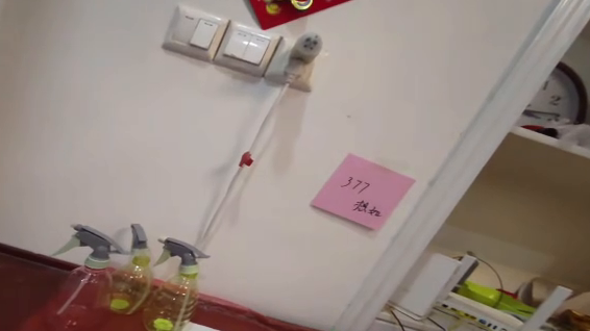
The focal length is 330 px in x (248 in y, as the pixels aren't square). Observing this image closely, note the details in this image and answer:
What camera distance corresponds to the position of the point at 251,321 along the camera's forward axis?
56.1 cm

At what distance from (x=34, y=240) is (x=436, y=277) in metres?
0.81

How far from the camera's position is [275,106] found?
576 millimetres

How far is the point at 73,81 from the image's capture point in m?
0.53

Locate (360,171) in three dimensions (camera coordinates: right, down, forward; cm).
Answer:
(11.0, 1.7, 60.9)

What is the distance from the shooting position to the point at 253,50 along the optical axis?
559 mm

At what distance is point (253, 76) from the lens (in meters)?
0.57

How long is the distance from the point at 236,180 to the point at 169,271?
274 millimetres

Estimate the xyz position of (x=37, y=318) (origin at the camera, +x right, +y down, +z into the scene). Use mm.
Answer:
(-367, 288, 377)

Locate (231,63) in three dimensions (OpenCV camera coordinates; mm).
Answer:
(-105, -211, 558)

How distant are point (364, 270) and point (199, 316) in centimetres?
33.0

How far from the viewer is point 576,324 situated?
3.437ft

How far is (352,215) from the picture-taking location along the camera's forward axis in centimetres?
61.0

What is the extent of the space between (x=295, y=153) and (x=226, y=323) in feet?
1.41

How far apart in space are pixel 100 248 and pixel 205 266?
9.14 inches

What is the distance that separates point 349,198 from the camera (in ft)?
1.99

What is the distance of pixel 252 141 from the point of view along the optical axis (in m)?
0.57

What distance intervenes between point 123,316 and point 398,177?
1.836 ft
